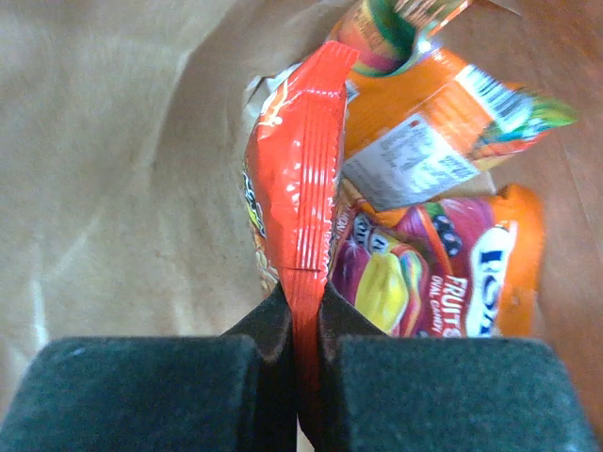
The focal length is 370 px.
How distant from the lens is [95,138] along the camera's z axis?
21.3 centimetres

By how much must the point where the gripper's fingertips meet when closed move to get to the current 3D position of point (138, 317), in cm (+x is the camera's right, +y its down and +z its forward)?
(-10.0, 3.6, 7.0)

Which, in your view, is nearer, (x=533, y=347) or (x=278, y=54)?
(x=533, y=347)

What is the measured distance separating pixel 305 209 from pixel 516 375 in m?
0.07

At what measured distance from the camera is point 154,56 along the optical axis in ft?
0.73

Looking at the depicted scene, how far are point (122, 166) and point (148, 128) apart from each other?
1.10 inches

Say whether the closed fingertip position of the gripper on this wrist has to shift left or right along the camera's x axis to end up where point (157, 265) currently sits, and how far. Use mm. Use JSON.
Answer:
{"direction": "left", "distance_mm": 90}

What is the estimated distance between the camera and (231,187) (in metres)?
0.24

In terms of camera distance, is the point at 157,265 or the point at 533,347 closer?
the point at 533,347

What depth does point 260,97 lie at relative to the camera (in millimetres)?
246

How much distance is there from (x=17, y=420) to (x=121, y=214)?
209mm

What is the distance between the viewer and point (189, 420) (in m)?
0.03

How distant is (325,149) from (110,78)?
0.18 metres

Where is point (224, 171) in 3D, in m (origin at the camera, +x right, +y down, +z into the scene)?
(-0.053, -0.038, 0.237)

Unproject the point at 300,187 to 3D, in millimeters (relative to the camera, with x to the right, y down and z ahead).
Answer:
(-2, -11, 97)

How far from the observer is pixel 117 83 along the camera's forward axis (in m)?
0.22

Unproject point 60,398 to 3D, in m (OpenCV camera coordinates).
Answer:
(-0.021, 0.014, 0.031)

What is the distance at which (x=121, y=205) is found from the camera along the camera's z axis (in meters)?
0.22

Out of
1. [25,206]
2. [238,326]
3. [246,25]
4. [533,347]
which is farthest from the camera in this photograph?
[246,25]

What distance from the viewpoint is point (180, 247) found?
230mm

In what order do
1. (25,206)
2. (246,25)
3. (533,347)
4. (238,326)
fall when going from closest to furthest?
(533,347) < (238,326) < (25,206) < (246,25)

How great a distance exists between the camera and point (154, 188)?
0.23 m

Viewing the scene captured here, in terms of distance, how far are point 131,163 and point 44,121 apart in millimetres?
49

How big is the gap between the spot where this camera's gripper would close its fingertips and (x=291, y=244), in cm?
5.4

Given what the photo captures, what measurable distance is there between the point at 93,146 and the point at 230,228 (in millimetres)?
92

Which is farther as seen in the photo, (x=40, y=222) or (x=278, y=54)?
(x=278, y=54)

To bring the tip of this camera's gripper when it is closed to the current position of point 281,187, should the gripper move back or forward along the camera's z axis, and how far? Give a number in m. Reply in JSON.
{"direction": "back", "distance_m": 0.051}
